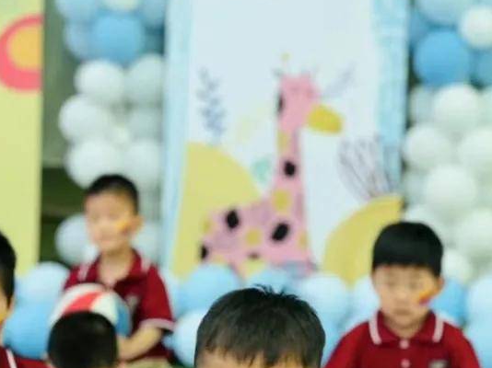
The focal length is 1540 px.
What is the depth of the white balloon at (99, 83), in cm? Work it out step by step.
Endpoints: (74, 83), (125, 83)
Actual size ≈ 27.4 cm
Size in the image = 125 - 74 = 51 px
Depth = focal length × actual size / size in the image = 1540 × 27.4 / 51 = 827.4 cm
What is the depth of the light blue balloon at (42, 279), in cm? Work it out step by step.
Endpoints: (16, 282), (64, 282)
Actual size ≈ 24.6 cm
Size in the image = 64 - 16 = 48 px
Depth = focal length × actual size / size in the image = 1540 × 24.6 / 48 = 789.2 cm
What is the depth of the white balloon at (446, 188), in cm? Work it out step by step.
Endpoints: (421, 191), (479, 191)
Actual size ≈ 30.1 cm
Size in the image = 479 - 421 = 58 px
Depth = focal length × actual size / size in the image = 1540 × 30.1 / 58 = 799.2 cm
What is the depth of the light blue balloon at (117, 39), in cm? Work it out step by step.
Endpoints: (89, 39), (146, 39)
Actual size ≈ 30.5 cm
Size in the image = 146 - 89 = 57 px
Depth = focal length × actual size / size in the image = 1540 × 30.5 / 57 = 824.0 cm
